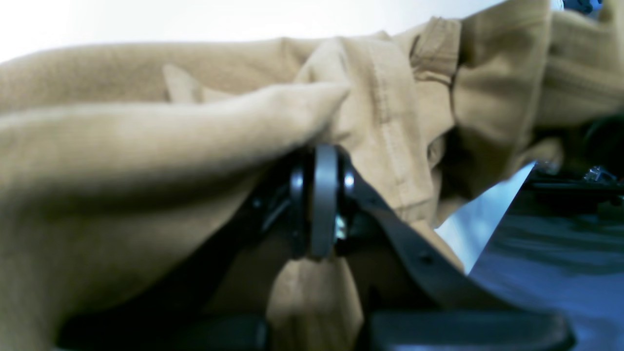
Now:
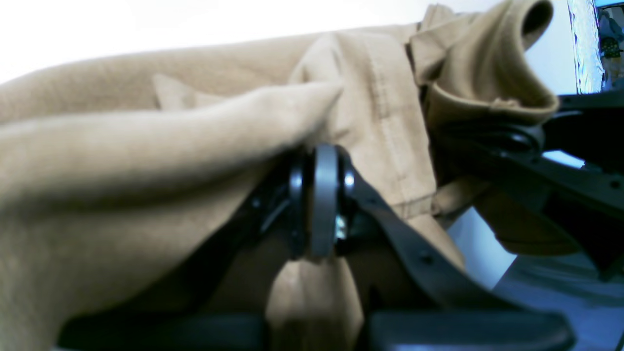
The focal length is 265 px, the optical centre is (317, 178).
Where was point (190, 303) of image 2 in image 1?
on the gripper
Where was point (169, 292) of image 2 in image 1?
on the gripper
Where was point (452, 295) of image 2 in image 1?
on the gripper
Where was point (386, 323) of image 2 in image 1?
on the gripper
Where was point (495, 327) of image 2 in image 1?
on the gripper
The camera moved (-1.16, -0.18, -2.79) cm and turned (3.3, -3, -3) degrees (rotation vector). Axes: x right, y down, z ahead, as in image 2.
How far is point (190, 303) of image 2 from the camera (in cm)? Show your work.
Match in image 1: it moves with the camera, so can't triangulate
Depth ~ 5.0 cm
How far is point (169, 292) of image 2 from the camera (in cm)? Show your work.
Match in image 1: it moves with the camera, so can't triangulate
Depth ~ 5.2 cm
